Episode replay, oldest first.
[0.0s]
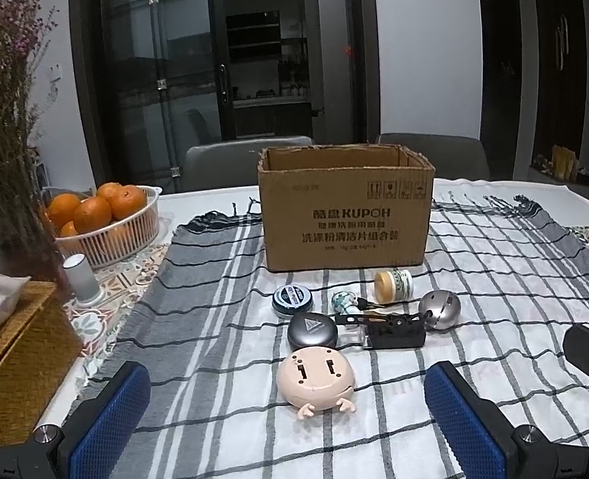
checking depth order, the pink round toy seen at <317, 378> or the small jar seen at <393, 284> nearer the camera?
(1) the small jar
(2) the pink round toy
2
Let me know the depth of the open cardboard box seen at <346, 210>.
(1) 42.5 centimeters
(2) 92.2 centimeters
1
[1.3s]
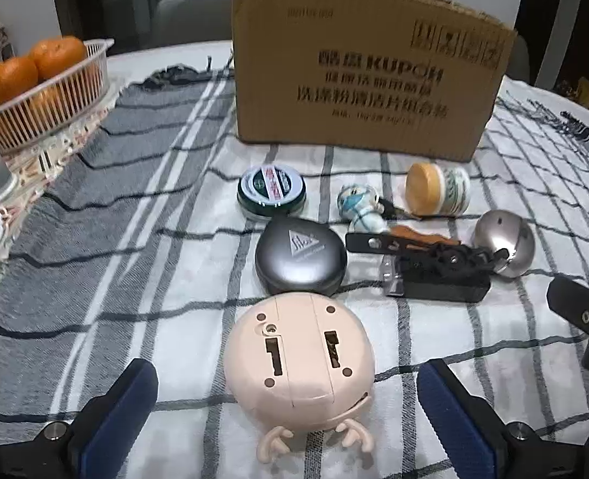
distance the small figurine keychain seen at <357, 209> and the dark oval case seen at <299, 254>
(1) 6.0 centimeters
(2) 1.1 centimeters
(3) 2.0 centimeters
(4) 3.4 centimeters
1
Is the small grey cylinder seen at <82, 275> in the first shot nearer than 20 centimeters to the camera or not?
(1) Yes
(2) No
2
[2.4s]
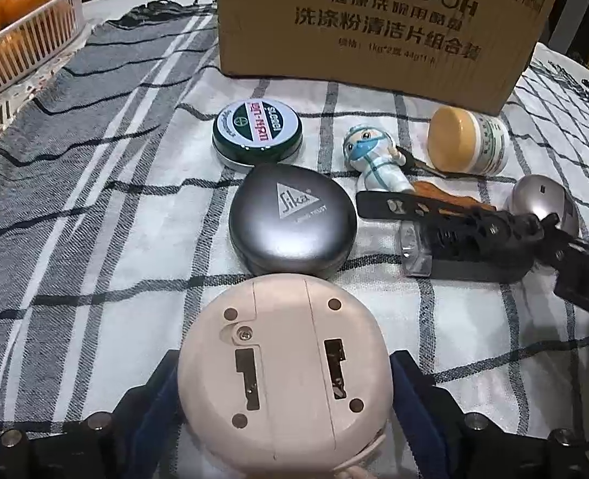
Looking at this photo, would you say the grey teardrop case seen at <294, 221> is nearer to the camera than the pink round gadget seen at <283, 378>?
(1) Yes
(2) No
2
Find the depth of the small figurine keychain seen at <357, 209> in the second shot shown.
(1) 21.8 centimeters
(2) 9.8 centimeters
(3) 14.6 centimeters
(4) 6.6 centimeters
1
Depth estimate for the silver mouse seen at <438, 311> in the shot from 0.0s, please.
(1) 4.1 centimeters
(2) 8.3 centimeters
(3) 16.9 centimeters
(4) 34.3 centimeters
4
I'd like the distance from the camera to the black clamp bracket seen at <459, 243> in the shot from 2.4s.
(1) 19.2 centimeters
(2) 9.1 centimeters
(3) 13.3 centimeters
3
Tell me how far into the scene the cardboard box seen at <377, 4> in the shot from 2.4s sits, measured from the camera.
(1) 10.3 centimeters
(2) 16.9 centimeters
2
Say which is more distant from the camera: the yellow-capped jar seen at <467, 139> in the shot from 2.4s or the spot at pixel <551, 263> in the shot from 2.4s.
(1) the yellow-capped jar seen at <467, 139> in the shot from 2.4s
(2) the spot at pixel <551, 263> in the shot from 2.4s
1
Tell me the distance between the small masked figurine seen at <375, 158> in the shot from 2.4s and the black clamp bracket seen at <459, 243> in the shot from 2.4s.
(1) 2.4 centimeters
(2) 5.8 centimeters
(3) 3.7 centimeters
2
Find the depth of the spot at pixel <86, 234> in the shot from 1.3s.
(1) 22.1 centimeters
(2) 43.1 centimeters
1
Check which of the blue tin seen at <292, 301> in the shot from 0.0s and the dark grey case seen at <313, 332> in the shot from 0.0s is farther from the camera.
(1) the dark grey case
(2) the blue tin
2
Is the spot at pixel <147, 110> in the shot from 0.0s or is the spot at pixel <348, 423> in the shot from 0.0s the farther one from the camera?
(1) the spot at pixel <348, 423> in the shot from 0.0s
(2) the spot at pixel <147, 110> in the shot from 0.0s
2
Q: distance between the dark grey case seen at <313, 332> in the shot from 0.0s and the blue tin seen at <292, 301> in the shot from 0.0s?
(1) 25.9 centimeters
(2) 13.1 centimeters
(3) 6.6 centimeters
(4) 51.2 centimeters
3
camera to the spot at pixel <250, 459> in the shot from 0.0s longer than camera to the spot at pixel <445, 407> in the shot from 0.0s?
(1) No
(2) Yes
2
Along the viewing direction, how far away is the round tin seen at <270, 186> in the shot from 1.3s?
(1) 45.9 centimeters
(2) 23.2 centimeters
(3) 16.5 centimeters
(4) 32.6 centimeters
2
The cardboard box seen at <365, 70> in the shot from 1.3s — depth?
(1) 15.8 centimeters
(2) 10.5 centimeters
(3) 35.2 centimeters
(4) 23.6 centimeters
4
